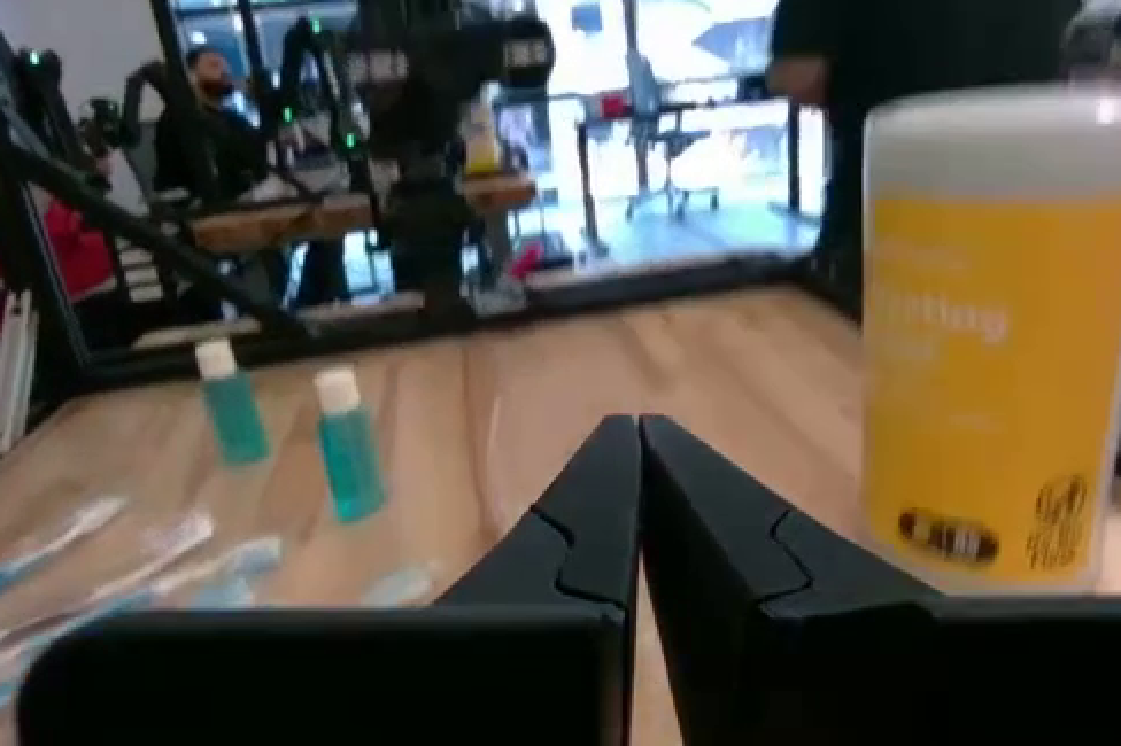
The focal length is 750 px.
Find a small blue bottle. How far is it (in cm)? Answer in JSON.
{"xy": [226, 382], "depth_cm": 51.6}
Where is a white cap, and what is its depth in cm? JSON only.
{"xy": [338, 393], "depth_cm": 44.2}
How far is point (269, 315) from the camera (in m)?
0.72
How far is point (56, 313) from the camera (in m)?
0.67
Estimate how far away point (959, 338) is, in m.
0.29
